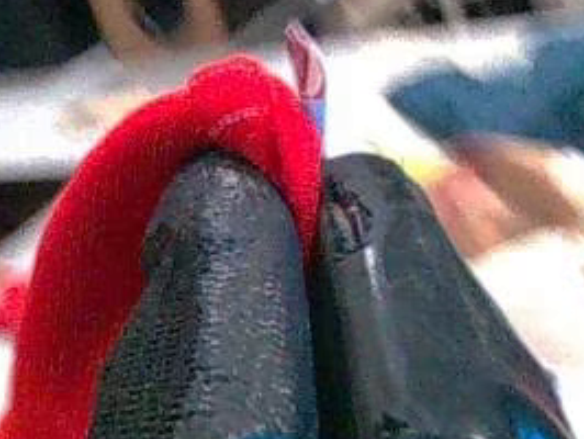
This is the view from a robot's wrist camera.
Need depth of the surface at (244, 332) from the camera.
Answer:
6 centimeters.
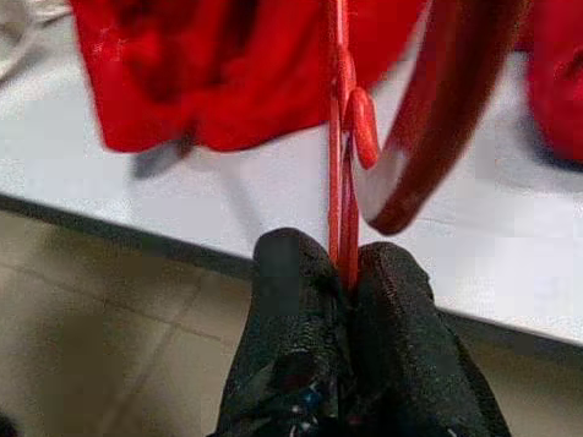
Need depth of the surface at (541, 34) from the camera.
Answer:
24 centimeters.
